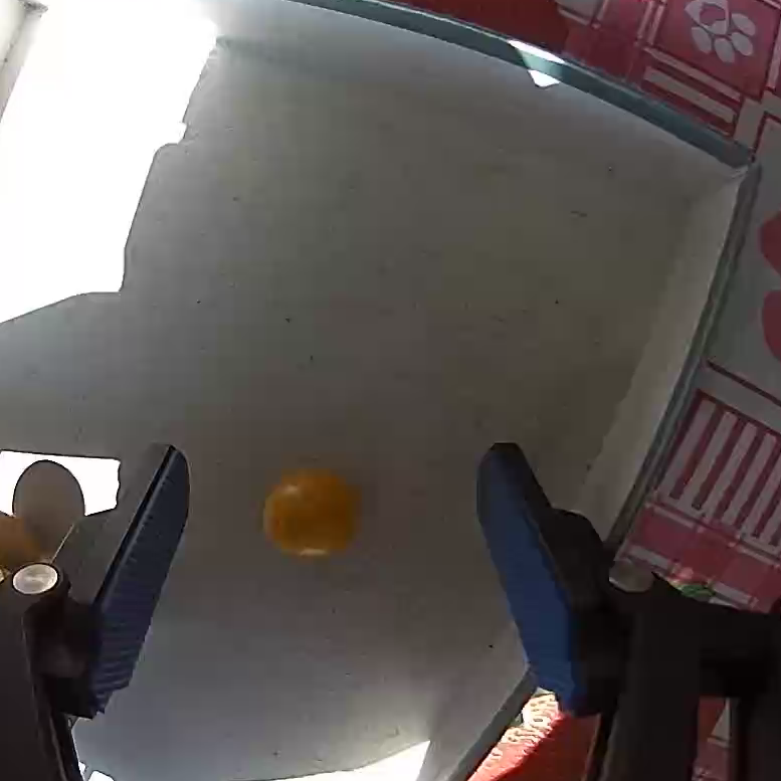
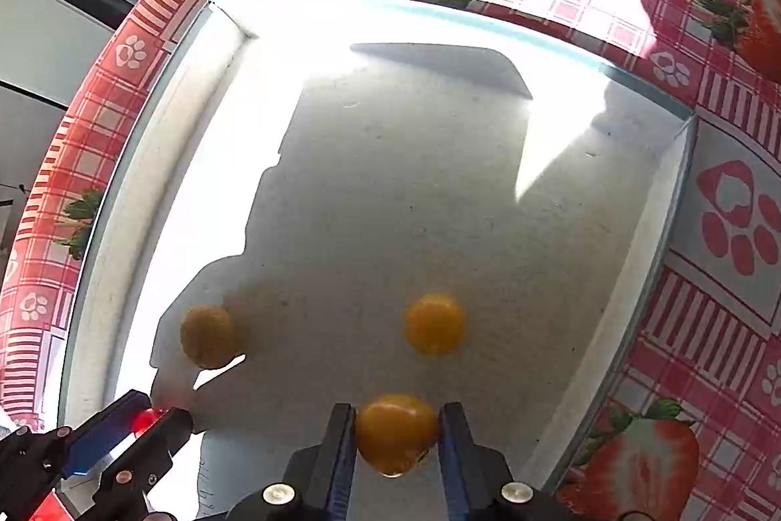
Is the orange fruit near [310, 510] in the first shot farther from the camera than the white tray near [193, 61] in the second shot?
no
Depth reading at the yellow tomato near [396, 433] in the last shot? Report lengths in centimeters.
11 cm
